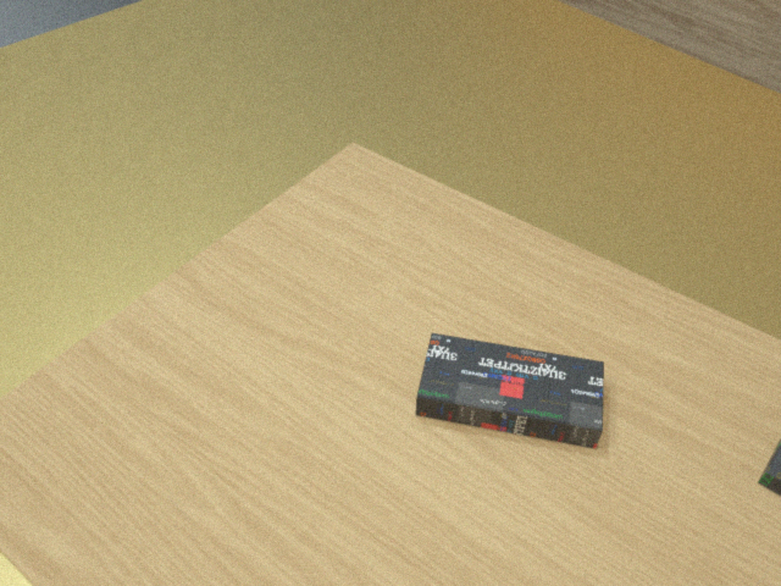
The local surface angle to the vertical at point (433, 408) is 0 deg.
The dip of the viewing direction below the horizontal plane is 47 deg.
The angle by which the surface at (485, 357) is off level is 0 deg.
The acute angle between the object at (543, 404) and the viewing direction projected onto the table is 78 deg.
